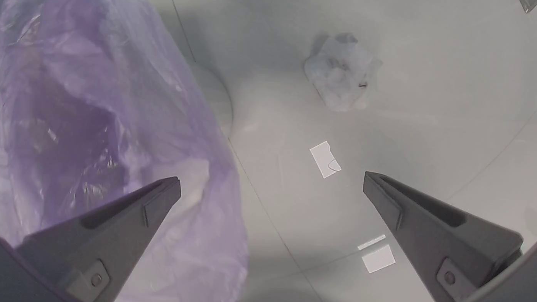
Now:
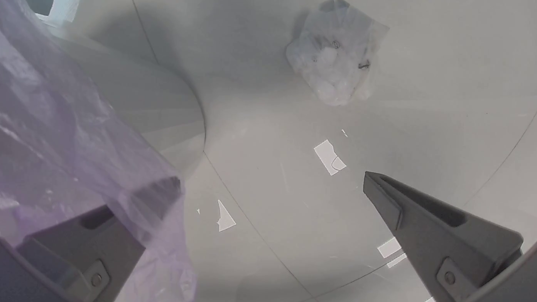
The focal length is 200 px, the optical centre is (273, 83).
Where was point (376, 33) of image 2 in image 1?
[374, 64]
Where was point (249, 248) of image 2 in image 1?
[255, 222]
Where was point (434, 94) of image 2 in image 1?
[420, 111]
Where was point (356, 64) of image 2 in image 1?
[357, 83]
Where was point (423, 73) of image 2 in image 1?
[413, 93]
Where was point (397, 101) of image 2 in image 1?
[388, 113]
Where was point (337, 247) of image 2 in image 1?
[327, 228]
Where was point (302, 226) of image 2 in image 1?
[301, 207]
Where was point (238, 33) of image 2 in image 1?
[266, 45]
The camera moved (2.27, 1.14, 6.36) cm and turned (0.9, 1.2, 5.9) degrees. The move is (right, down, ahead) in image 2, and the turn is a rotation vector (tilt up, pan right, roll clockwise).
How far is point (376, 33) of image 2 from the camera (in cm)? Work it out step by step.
Match in image 1: (374, 64)
Lens distortion: too large to triangulate
Depth ≈ 14.9 cm
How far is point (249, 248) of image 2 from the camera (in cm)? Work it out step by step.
Match in image 1: (255, 222)
Lens distortion: too large to triangulate
Depth ≈ 24.1 cm
